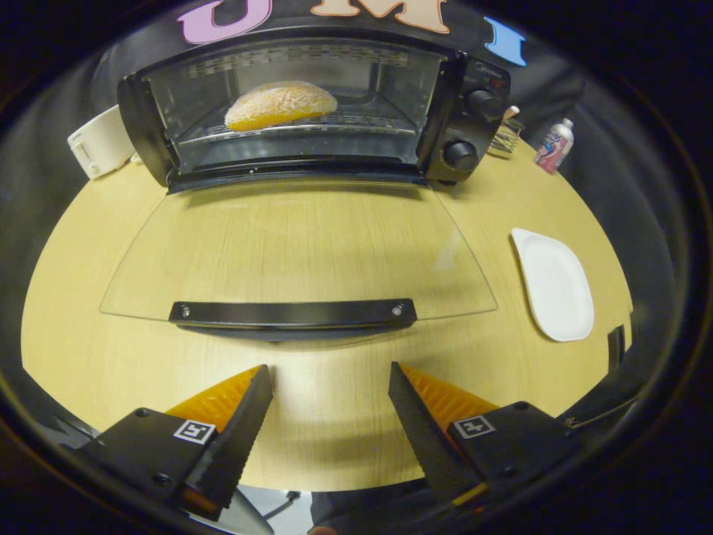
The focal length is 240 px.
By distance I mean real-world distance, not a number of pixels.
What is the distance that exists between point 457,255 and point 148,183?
0.415m

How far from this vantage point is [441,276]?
0.677 ft

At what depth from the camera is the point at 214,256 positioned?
18.5 centimetres

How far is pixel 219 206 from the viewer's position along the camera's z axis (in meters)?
0.218

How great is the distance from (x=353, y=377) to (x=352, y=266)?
0.326 ft

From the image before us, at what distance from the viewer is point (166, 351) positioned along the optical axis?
13.6cm

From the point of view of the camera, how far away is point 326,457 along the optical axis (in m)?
0.114

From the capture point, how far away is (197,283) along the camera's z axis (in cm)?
16.9

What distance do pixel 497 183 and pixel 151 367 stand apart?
49.3 centimetres

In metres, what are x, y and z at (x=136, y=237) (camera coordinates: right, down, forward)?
(-0.239, -0.042, 0.184)

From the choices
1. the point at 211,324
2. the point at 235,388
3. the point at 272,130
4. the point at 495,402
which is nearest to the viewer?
the point at 235,388

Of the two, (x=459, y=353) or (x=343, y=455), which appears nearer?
(x=343, y=455)

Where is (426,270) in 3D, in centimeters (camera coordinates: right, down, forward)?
(6.2, 0.2, 20.8)

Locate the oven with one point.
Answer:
(313, 111)

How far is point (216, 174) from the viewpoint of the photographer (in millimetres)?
199

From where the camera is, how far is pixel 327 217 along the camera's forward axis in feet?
0.741

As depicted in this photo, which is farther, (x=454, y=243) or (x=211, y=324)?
(x=454, y=243)

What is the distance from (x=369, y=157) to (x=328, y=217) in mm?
85
